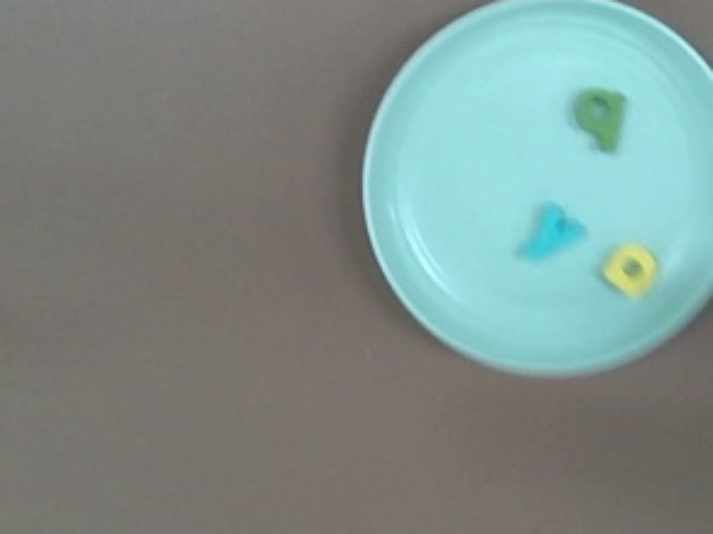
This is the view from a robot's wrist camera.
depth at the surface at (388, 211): 504 mm
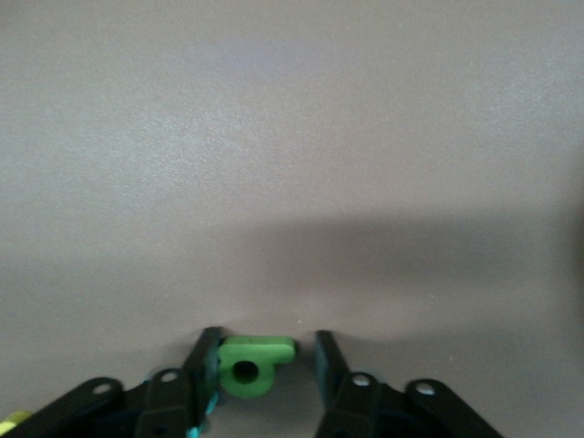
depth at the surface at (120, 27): 148 mm
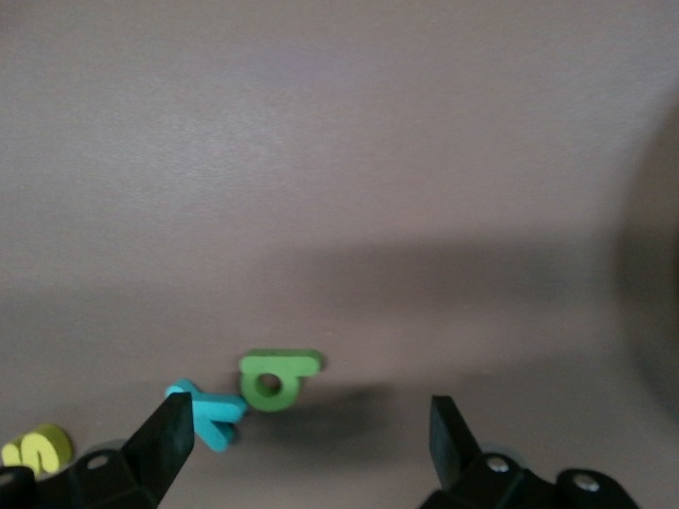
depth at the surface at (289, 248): 171 mm
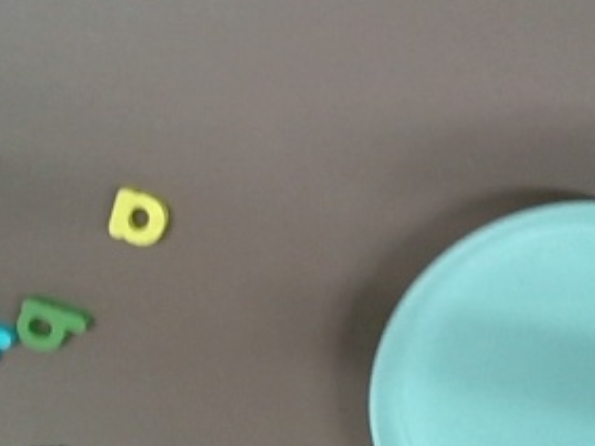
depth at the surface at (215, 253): 404 mm
